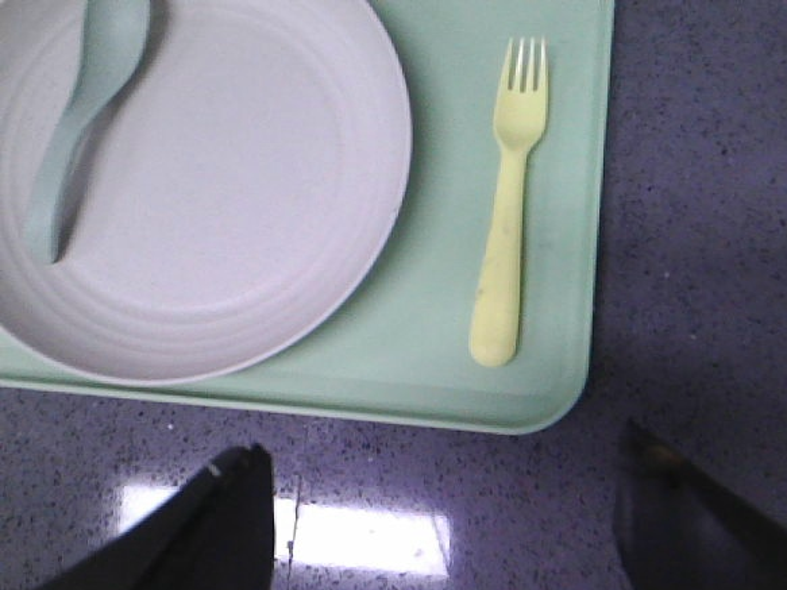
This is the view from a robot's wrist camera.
(1) what depth is the fork seen at 523,87 at
Answer in cm.
Solution: 33.0 centimeters.
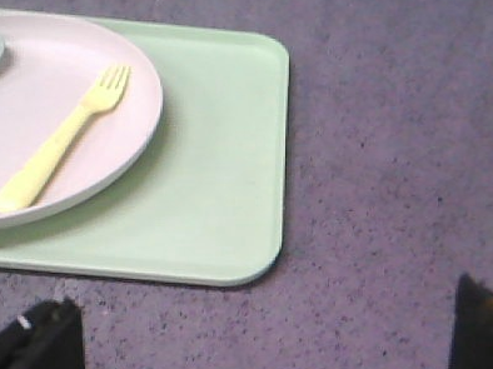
(2) what depth is the fork seen at 25,185 at
Answer in cm.
Solution: 39.4 centimeters.
